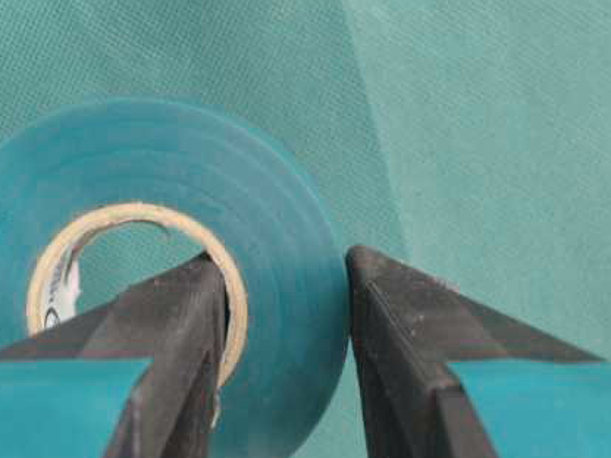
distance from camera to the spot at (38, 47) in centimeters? Approximately 23.8 centimeters.
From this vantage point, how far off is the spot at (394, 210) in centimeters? Looks like 23.9 centimeters.
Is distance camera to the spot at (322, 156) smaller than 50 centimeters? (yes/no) Yes.
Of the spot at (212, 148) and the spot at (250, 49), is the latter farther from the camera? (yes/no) Yes.
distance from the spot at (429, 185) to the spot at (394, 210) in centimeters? Roughly 1.1 centimeters in a straight line.
